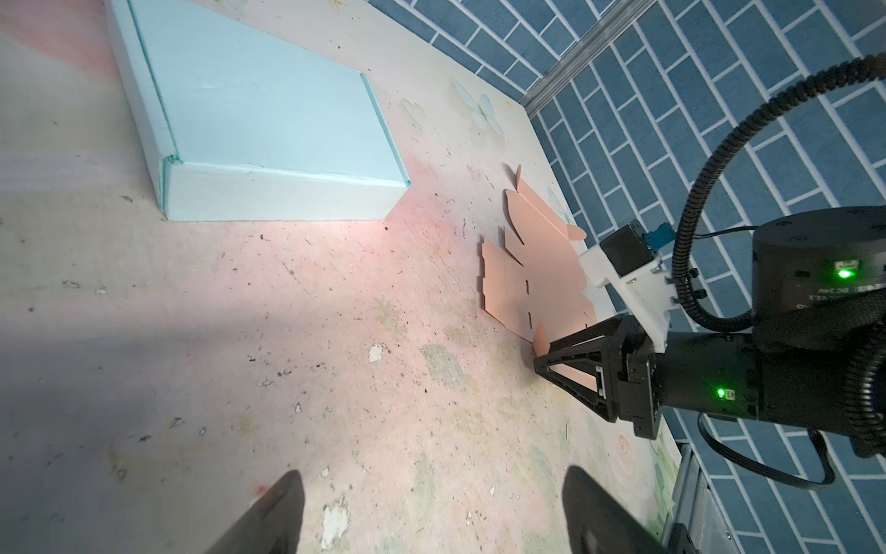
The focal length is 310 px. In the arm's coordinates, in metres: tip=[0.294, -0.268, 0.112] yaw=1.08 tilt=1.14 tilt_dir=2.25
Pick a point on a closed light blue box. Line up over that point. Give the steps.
Closed light blue box: pixel (268, 105)
Spot straight below the gripper: (299, 490)
Offset right in the picture ≈ -0.073 m
Offset up in the picture ≈ 0.185 m
Picture right, in the arm's axes = (cos(yaw), sin(yaw)) = (cos(1.08), sin(1.08)) = (0.471, 0.882)
Picture up, in the arm's axes = (-sin(yaw), cos(yaw)) = (-0.882, 0.471)
Move = offset right × picture right + offset up × picture up = -0.073 × (0.471, 0.882) + 0.185 × (-0.882, 0.471) = (-0.198, 0.023) m
Target = tip + move = (0.294, -0.268) + (-0.198, 0.023) = (0.096, -0.245) m
Length of the move = √((-0.198)² + 0.023²) = 0.199 m
Lined up before the move (within 0.02 m)? 0.199 ≥ 0.02, so no
